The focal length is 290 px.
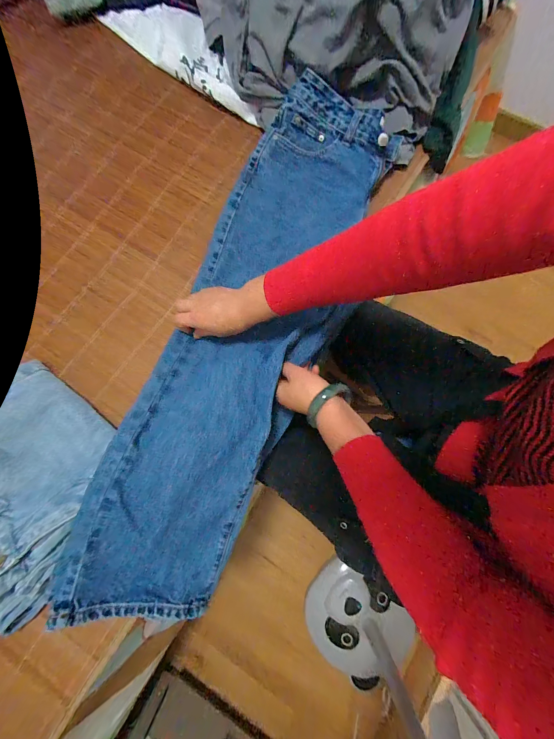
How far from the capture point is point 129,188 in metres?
0.53

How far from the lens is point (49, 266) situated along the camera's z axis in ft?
1.64

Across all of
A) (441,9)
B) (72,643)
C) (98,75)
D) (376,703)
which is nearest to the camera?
(72,643)

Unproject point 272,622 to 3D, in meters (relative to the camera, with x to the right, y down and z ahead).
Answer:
(-0.015, 0.767, 0.871)

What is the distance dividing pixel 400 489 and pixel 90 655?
46.6 cm

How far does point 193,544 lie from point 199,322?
0.32 metres

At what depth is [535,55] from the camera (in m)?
0.69

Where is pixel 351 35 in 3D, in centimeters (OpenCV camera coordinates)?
(12.2, -54.8, 47.1)

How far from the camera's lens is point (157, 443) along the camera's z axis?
15.08 inches

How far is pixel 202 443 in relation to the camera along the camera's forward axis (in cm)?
38.6

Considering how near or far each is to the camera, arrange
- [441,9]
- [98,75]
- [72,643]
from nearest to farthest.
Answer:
[72,643], [441,9], [98,75]

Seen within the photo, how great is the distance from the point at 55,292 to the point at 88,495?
0.34 metres

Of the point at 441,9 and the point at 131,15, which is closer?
the point at 441,9

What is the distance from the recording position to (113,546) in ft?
1.18

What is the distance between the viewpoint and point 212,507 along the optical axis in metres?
0.40

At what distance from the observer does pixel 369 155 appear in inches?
19.46

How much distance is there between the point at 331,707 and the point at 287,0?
5.159ft

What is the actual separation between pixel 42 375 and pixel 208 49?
2.278 ft

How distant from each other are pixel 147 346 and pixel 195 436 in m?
0.19

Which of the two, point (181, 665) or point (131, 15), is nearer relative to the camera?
point (131, 15)

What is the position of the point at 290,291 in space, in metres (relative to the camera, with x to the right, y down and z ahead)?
(0.016, -0.094, 0.347)

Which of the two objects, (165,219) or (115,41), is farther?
(115,41)

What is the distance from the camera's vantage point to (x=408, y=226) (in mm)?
252
